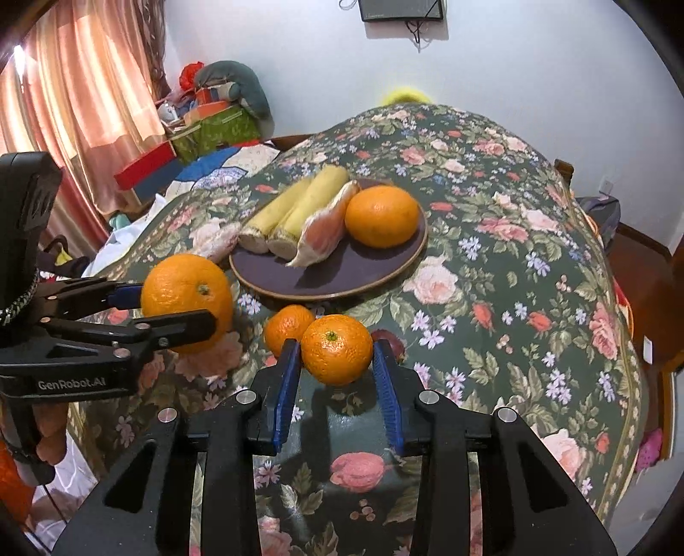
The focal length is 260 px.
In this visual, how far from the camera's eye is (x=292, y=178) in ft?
1.35

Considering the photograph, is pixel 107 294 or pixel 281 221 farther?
pixel 281 221

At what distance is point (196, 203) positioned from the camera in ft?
1.12

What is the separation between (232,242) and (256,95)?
1568 mm

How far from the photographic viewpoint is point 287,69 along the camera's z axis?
45.86 inches

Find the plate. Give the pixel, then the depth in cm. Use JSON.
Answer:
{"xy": [342, 278], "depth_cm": 21.3}

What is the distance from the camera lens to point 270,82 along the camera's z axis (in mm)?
1259

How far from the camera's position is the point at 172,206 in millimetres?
417

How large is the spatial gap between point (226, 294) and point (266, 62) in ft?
5.62

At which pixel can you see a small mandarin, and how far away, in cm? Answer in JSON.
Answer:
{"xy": [337, 349], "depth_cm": 10.7}

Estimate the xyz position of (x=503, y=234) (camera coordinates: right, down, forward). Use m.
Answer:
(0.173, -0.051, 0.229)

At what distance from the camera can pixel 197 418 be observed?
0.214 ft

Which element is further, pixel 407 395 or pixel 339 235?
pixel 339 235

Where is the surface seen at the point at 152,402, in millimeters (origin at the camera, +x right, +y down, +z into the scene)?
(-137, 89, 149)

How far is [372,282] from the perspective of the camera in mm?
189

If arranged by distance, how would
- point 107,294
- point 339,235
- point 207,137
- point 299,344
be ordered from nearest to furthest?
1. point 299,344
2. point 107,294
3. point 339,235
4. point 207,137

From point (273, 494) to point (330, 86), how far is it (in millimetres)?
1633

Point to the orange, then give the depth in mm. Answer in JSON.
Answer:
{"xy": [187, 297], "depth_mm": 138}

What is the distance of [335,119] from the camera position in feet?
4.43

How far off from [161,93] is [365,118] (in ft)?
6.06
